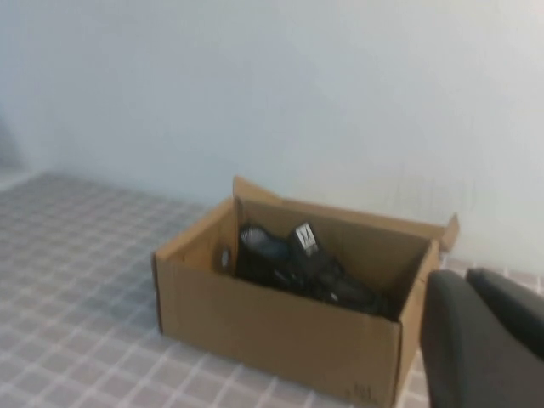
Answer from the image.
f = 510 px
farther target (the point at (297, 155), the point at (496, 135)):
The point at (297, 155)
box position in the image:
(280, 327)
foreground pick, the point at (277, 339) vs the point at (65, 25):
The point at (277, 339)
